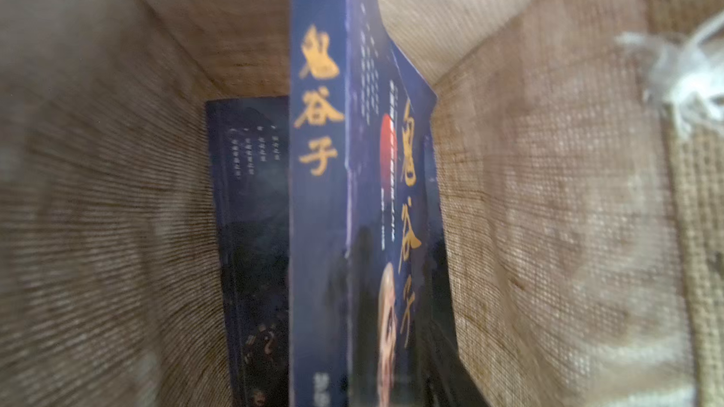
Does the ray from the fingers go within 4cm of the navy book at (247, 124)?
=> No.
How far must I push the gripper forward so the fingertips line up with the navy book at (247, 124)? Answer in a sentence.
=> The axial distance from the jaws to the navy book at (247, 124) is 99mm.
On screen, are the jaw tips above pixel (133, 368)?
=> Yes.
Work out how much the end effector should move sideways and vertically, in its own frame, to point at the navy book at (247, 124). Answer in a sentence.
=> To center the navy book at (247, 124) on the tool axis, the gripper moves 73mm left and 35mm up.
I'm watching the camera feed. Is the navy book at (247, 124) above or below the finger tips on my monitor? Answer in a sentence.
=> In the picture, the navy book at (247, 124) is above the finger tips.
